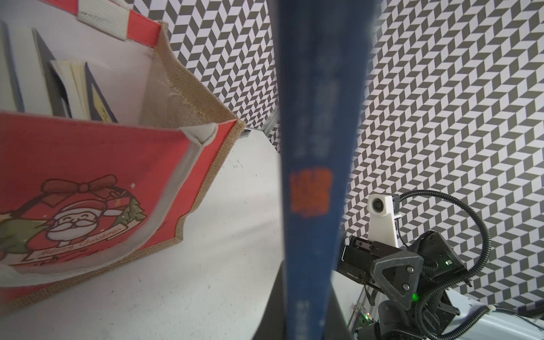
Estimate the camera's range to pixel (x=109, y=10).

20.8 centimetres

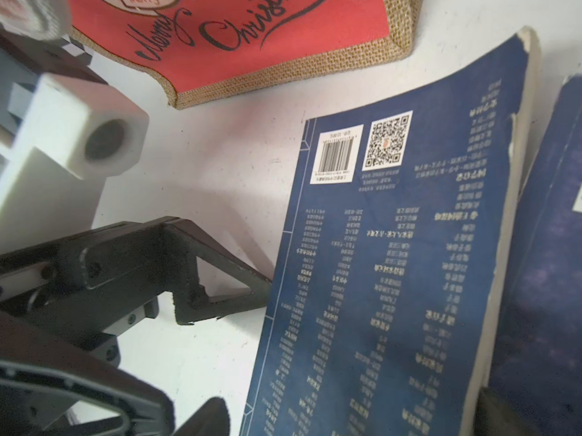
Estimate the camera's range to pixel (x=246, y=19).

19.3 centimetres

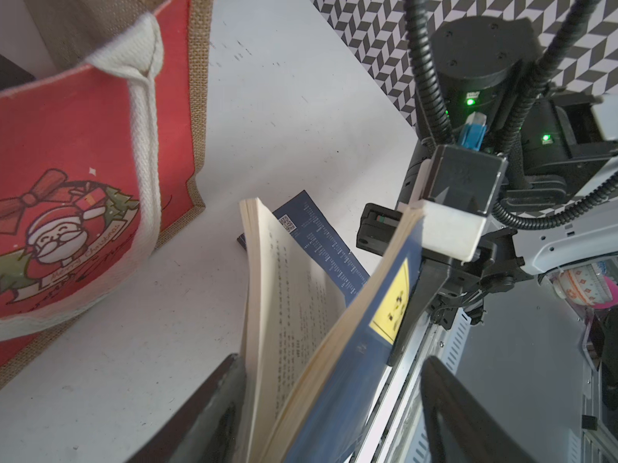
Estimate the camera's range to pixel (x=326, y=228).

44.7 centimetres

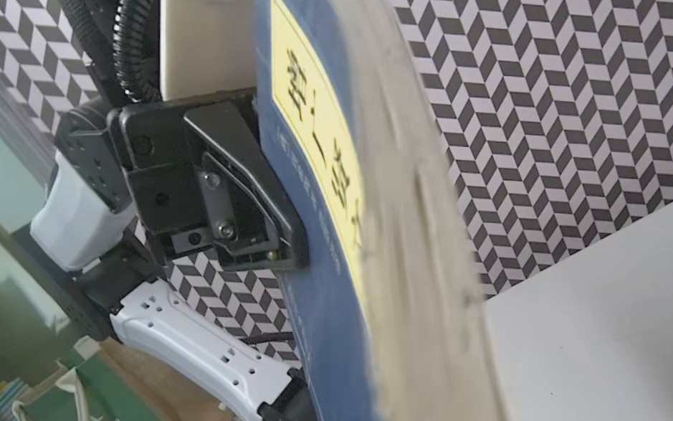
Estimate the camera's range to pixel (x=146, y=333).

43.9 centimetres

